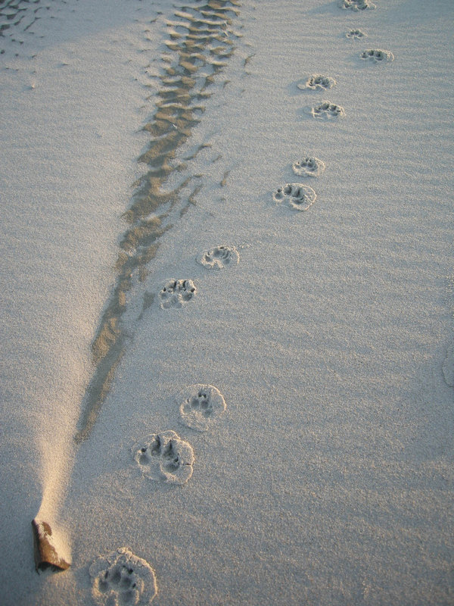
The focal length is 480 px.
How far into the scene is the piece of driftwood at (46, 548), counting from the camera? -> About 26.1 in.
